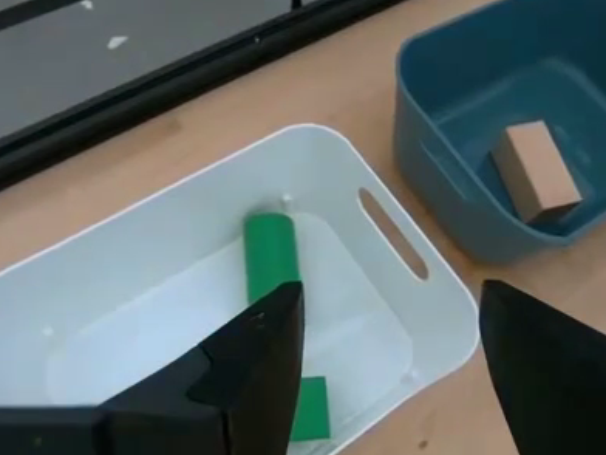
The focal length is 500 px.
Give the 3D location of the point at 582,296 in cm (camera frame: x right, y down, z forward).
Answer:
(17.8, 4.4, 30.5)

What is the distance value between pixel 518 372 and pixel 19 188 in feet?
1.063

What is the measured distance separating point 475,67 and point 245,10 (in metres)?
1.426

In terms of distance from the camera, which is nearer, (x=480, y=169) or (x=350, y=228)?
(x=350, y=228)

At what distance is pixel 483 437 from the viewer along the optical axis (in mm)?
268

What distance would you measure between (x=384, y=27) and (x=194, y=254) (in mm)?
238

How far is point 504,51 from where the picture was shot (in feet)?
1.130

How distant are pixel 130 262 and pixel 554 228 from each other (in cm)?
26.1

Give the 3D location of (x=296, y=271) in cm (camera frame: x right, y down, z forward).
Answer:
(-0.3, 2.5, 28.8)

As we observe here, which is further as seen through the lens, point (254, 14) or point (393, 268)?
point (254, 14)

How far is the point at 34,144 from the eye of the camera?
0.320 metres

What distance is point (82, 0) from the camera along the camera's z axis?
1593 mm

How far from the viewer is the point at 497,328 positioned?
0.305 feet

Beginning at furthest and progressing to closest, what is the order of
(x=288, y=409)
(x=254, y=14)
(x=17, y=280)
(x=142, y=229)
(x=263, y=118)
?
(x=254, y=14) > (x=263, y=118) > (x=142, y=229) > (x=17, y=280) > (x=288, y=409)

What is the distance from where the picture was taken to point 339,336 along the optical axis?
0.290 meters

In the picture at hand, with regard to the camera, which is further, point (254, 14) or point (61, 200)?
point (254, 14)

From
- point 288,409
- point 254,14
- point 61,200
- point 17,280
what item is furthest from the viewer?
point 254,14

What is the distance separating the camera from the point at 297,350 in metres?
0.094

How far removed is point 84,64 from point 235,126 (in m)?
1.338

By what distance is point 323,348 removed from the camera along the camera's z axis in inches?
11.29

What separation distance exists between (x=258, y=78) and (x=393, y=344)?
0.211 metres

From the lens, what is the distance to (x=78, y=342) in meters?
0.283

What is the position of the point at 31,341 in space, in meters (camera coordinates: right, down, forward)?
(-0.134, 0.056, 0.259)
